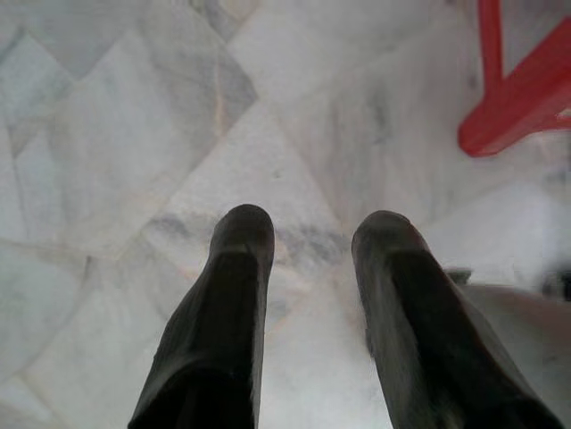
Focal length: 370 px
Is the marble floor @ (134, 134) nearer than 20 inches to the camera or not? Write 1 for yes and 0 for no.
0
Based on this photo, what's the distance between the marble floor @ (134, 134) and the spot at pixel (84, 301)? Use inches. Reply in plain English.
I'd say 14.0 inches.
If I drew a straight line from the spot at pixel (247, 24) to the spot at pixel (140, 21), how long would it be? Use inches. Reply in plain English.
Straight line: 9.5 inches.
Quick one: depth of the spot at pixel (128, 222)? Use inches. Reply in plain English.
I'd say 28.3 inches.
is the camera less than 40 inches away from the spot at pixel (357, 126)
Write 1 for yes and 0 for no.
1
